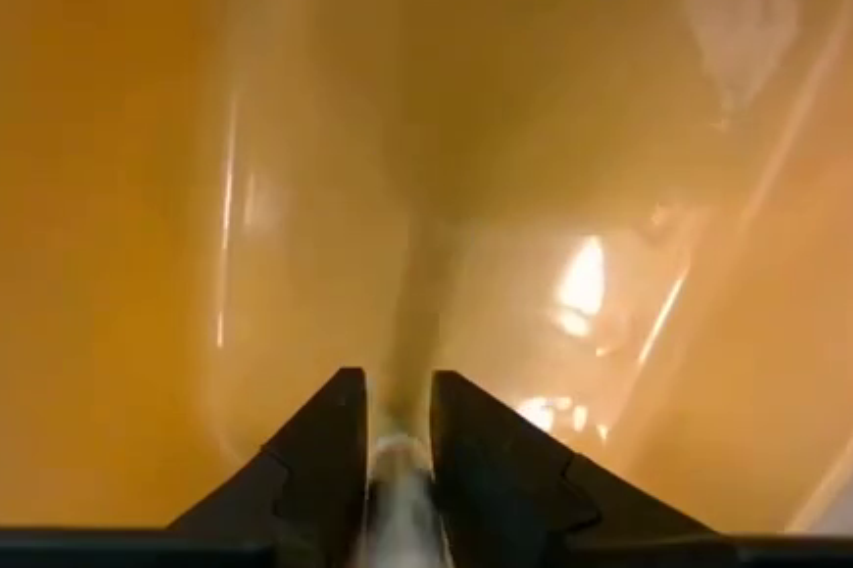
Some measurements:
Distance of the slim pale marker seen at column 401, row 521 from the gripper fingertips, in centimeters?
2 cm.
